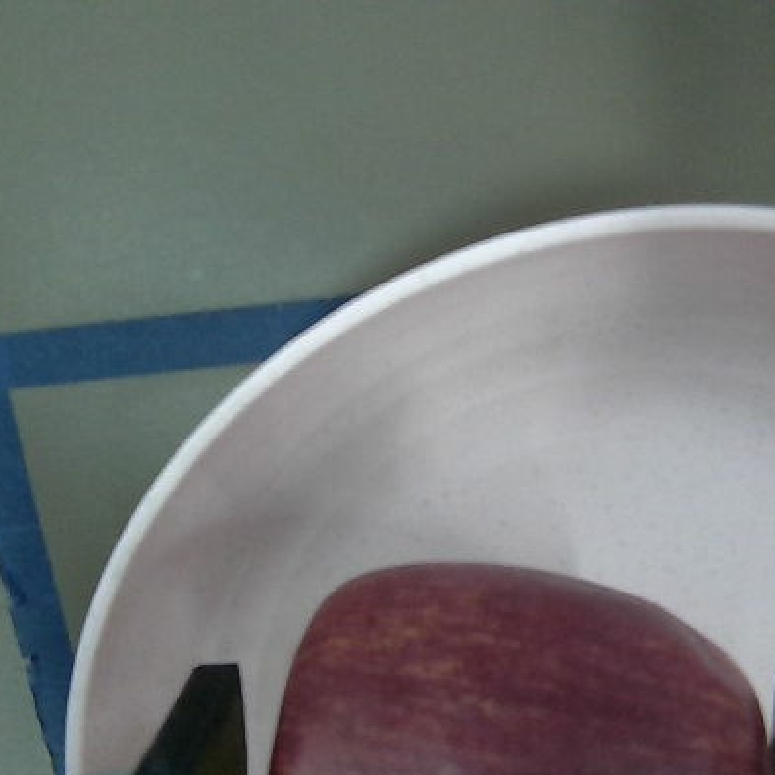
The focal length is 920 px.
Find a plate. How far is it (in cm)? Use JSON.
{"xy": [768, 422], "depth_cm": 15.9}
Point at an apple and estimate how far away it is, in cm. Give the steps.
Pixel: (518, 756)
Opposite edges: (273, 752), (766, 752)
Span in the image = 766 − 273 = 493 px
Real span ≈ 6.0 cm
Distance from the camera = focal length × real span / span in the image = 920 × 6.0 / 493 = 11.2 cm
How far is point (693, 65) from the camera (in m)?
0.147
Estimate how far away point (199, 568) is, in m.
0.154
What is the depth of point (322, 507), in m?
0.160
